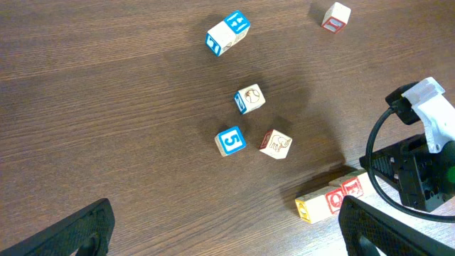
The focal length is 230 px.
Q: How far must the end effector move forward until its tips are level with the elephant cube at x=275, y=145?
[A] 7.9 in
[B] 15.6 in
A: A
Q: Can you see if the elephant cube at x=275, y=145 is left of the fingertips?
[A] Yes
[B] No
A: B
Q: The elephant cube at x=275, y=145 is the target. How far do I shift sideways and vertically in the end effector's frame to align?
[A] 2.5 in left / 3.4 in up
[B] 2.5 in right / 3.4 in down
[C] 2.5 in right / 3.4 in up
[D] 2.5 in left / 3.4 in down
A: B
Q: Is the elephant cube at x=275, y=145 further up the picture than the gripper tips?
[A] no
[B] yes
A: B
